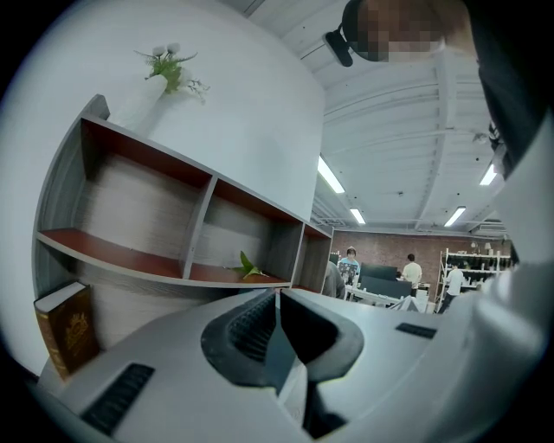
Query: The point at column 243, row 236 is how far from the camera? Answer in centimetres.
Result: ~42.8 cm
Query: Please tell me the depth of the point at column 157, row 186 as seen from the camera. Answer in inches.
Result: ~9.9 in
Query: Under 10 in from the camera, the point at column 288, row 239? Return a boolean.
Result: false
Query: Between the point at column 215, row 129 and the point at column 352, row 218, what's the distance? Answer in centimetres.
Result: ~486.9 cm
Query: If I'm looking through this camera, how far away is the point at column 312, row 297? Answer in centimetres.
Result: ~9.0 cm
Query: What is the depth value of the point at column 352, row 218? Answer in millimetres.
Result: ~4226 mm
